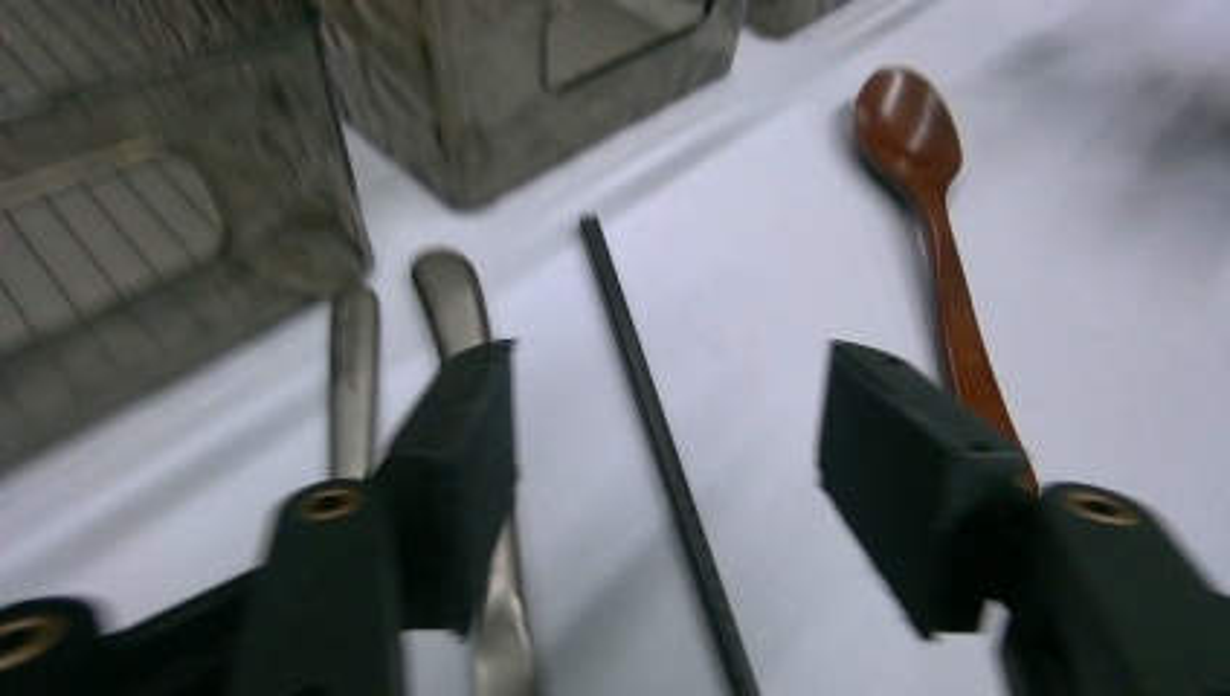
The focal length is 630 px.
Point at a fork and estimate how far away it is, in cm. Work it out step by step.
Position in the image: (352, 381)
Opposite edges: (332, 379), (378, 379)
Apparent size = 378 - 332 = 46 px
Actual size ~ 1.2 cm
Depth = focal length * actual size / apparent size = 630 * 1.2 / 46 = 16.4 cm
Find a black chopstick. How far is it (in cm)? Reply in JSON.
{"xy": [659, 436], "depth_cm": 16.6}
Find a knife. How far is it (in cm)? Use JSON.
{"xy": [453, 300], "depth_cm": 18.2}
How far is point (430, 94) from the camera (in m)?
0.177
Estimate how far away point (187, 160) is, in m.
0.129
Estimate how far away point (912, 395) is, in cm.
8.2
